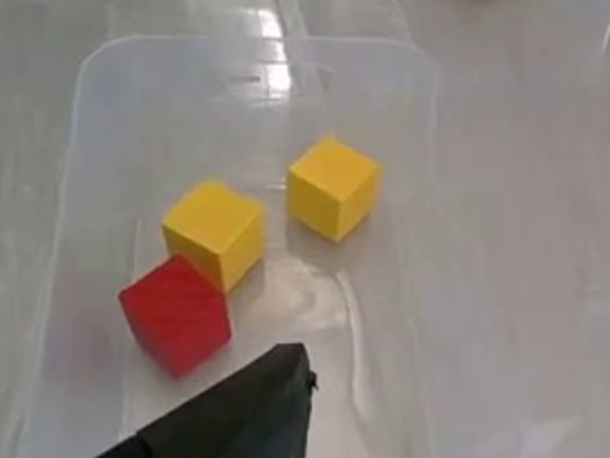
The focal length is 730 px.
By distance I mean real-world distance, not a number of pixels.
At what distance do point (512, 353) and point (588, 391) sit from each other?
1.44 inches

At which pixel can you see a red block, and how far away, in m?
[173, 315], 0.281 m

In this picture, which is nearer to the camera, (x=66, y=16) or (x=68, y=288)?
(x=68, y=288)

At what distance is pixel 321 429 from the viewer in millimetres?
289

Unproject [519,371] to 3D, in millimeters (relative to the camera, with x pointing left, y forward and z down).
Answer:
(-93, 305, 62)

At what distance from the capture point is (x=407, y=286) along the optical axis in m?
0.331

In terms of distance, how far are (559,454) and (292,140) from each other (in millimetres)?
203

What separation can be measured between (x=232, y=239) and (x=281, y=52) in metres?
0.086

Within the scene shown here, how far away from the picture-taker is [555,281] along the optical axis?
0.333 meters

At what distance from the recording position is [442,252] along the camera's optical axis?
0.343 meters

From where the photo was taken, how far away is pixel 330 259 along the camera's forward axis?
340 mm

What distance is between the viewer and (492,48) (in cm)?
43.6

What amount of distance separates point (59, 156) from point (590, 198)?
26.5 centimetres

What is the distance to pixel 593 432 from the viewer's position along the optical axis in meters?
0.288

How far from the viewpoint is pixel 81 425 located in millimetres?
291

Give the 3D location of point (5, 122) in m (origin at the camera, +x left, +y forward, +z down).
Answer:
(0.144, 0.387, -0.051)

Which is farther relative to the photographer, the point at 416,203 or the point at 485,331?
the point at 416,203

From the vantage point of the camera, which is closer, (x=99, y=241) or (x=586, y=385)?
(x=586, y=385)
